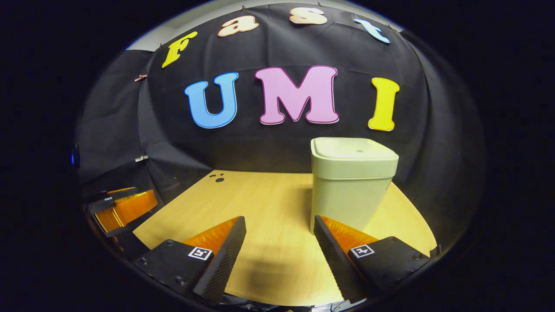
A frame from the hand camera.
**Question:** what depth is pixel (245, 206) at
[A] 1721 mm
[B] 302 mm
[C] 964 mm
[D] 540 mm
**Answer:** D

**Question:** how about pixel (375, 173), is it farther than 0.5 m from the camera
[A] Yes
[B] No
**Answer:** B

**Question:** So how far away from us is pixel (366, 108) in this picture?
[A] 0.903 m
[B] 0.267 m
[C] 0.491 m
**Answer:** C

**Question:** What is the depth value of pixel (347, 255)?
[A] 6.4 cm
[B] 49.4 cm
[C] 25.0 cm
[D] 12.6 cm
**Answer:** A

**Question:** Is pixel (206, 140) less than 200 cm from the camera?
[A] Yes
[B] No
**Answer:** A

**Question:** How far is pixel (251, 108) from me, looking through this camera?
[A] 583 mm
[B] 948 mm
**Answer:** A

